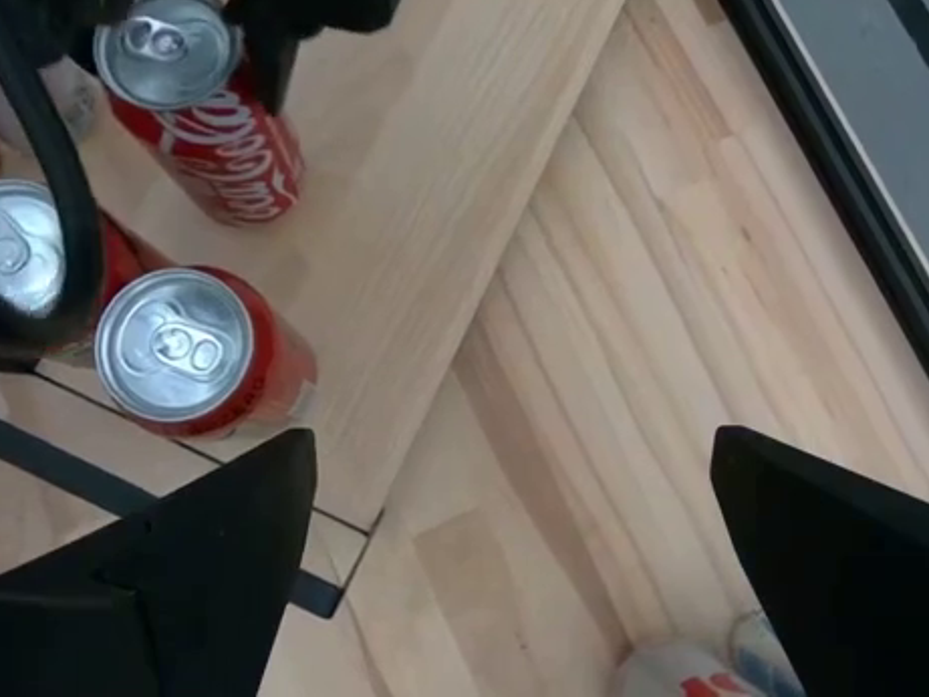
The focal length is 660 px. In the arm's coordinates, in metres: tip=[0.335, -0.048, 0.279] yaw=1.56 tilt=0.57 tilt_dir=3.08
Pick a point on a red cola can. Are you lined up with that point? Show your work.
Red cola can: pixel (3, 220)
Spot straight below the gripper: (464, 468)
Error right in the picture: about -0.171 m
Error up in the picture: about 0.084 m
Picture right, in the arm's axes = (cos(yaw), sin(yaw)) = (cos(1.56), sin(1.56)) = (0.011, 1.000)
Picture up, in the arm's axes = (-sin(yaw), cos(yaw)) = (-1.000, 0.011)
Move = error right * picture right + error up * picture up = -0.171 * (0.011, 1.000) + 0.084 * (-1.000, 0.011) = (-0.086, -0.170) m
Goal = tip + move = (0.335, -0.048) + (-0.086, -0.170) = (0.249, -0.218) m
Length of the move = sqrt((-0.086)^2 + (-0.170)^2) = 0.191 m
Lined up (within 0.02 m)? 0.191 >= 0.02, so no
